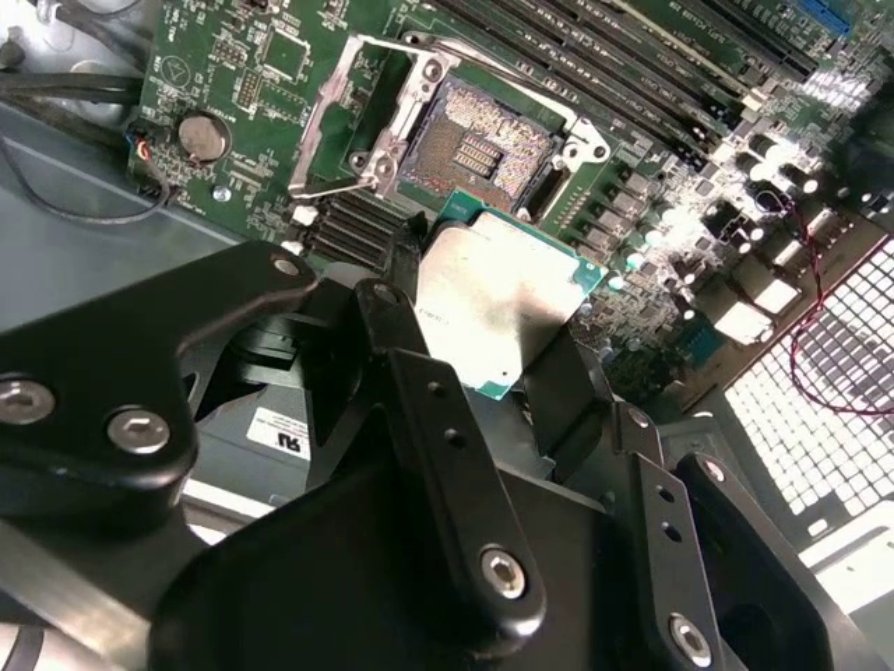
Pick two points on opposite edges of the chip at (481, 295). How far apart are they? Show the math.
Real span: about 4.1 cm
Edge pixels: (421, 261), (551, 336)
Apparent span = sqrt((551 - 421)^2 + (336 - 261)^2) = 150 px
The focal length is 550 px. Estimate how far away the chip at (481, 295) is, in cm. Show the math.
Depth = focal length * real span / apparent span = 550 * 4.1 / 150 = 15.0 cm
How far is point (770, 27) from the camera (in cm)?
21.7
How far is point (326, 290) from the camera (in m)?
0.115
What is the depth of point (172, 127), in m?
0.248
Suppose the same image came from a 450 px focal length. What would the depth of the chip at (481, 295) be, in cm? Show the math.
Depth = focal length * real span / apparent span = 450 * 4.1 / 150 = 12.3 cm
